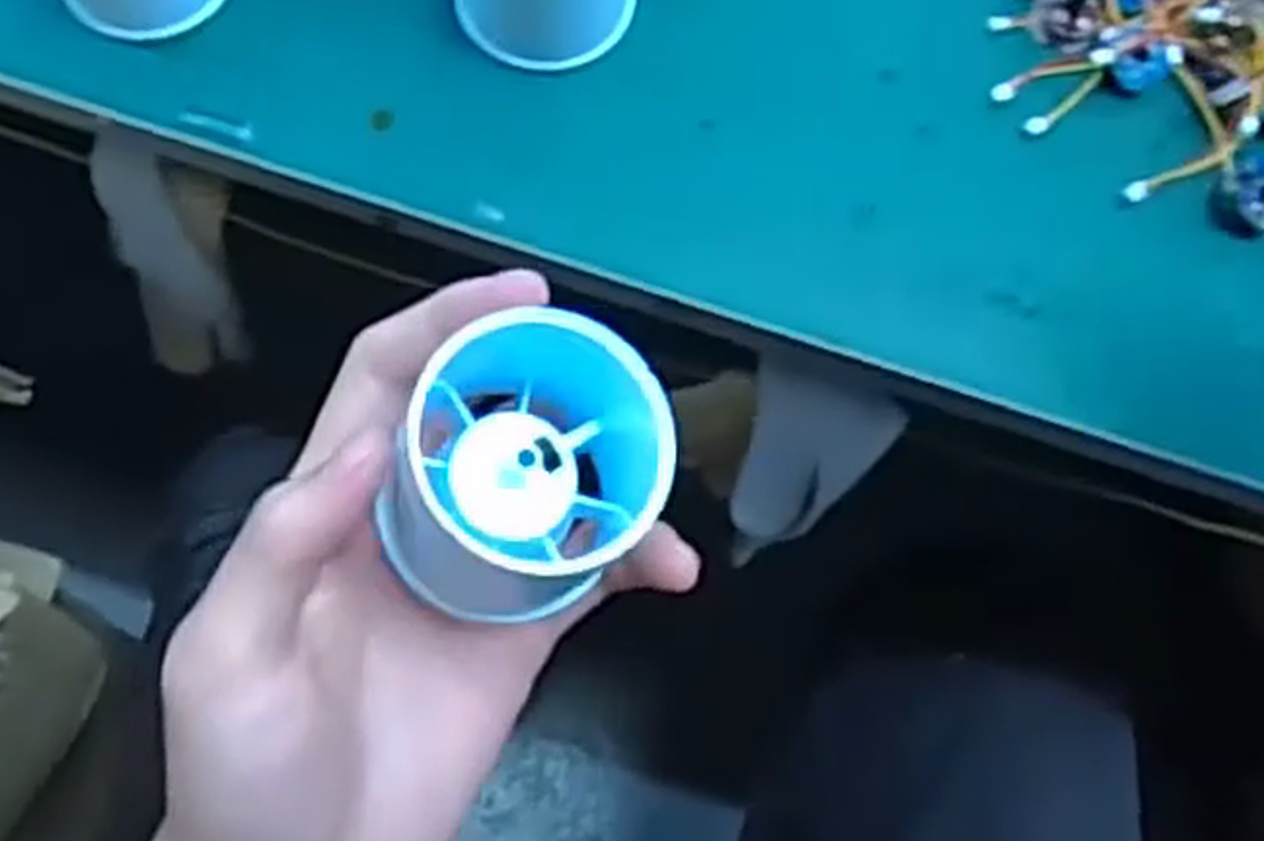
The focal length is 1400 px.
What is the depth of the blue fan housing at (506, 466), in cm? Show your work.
Opposite edges: (524, 307), (524, 623)
Physical size ≈ 6.6 cm
Apparent size = 623 - 307 = 316 px
Depth = focal length × physical size / apparent size = 1400 × 6.6 / 316 = 29.2 cm
